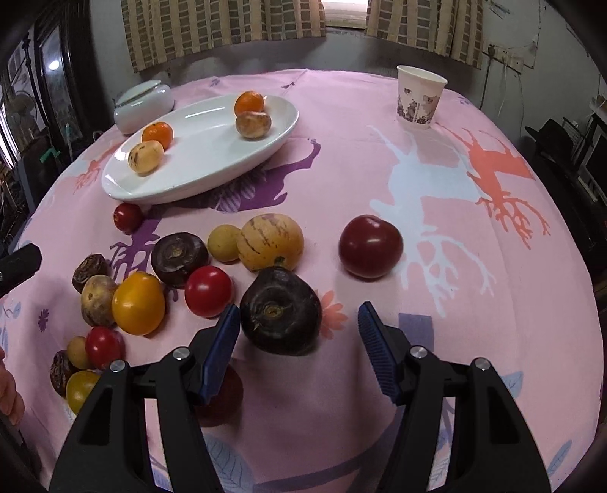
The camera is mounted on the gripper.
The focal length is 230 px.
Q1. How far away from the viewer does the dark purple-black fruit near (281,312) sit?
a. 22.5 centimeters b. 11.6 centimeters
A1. b

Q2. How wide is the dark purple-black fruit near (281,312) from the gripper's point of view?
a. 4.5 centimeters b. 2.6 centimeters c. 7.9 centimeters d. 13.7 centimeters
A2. a

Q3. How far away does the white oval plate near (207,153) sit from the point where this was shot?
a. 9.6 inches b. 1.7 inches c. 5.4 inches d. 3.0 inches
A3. a

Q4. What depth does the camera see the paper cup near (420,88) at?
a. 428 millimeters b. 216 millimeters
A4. b

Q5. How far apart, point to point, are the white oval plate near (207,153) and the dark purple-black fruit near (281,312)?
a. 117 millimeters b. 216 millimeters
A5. b

